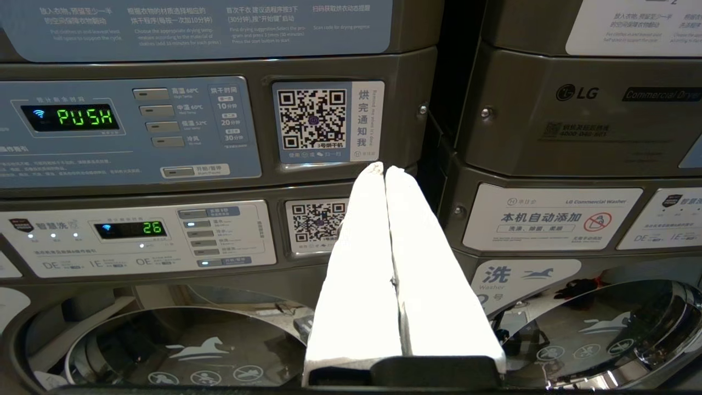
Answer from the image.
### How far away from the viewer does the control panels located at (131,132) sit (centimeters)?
Looks like 31.9 cm.

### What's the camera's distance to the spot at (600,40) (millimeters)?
I'd estimate 303 mm.

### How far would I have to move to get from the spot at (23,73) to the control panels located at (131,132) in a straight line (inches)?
Estimated: 3.3 in.

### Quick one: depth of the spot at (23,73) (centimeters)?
Somewhere near 28.5 cm.

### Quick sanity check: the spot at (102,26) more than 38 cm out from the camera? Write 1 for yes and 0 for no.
0

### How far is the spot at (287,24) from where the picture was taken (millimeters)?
That's 279 mm.

